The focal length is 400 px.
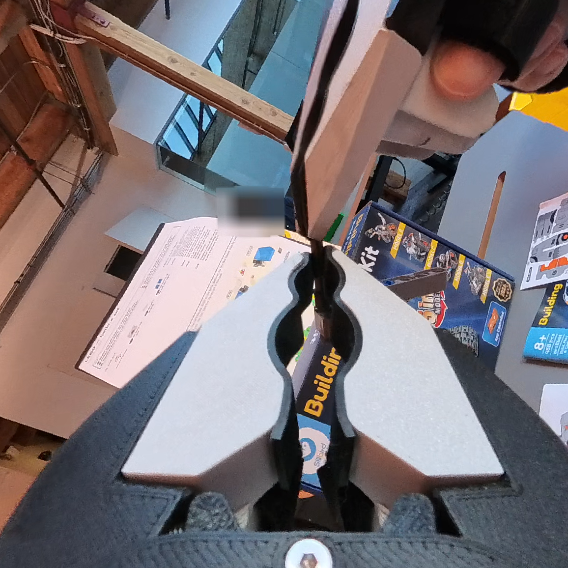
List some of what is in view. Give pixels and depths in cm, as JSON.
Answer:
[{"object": "shiny metal screw", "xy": [308, 563], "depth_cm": 5.2}]

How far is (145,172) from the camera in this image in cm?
500.8

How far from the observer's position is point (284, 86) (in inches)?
196.65

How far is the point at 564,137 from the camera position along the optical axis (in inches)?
20.74

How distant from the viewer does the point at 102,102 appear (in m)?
4.075

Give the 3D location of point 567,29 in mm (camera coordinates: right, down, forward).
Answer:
(113, -101, 148)

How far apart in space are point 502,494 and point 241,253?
55.7cm

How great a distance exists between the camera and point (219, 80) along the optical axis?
3235 millimetres

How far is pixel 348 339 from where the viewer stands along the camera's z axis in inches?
3.82

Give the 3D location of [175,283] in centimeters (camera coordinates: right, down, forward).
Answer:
(-15.8, 0.1, 61.1)

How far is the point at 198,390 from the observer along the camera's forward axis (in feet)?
0.268

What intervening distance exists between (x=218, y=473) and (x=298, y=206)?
9.8 cm

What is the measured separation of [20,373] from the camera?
4.243 m
